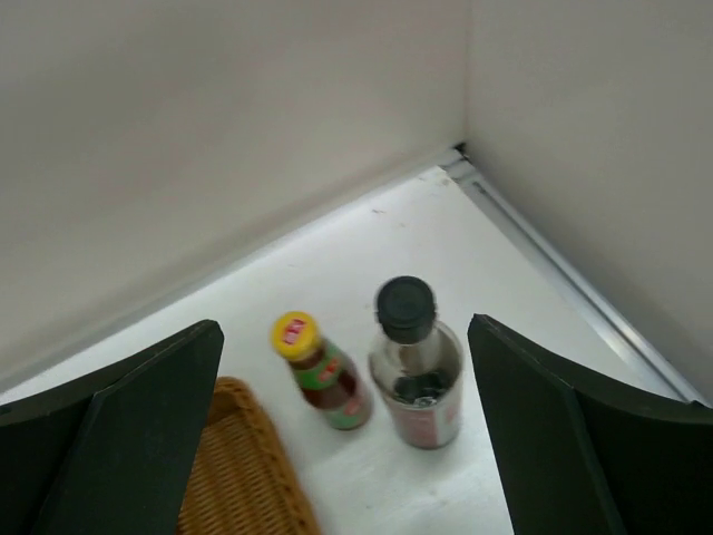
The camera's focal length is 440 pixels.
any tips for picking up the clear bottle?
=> grip it gently around the body and keep it upright so it doesn't tip or spill.
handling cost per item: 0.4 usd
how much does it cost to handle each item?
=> 0.4 usd
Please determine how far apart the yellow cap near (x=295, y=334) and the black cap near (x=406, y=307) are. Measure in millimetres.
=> 99mm
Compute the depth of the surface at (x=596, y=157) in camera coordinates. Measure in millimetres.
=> 423mm
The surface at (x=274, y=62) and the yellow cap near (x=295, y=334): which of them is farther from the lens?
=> The surface at (x=274, y=62)
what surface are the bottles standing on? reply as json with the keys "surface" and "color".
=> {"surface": "flat tabletop or shelf", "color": "white"}
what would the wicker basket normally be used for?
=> it's normally used for holding or carrying small items.
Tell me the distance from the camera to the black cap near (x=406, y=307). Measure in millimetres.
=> 221mm
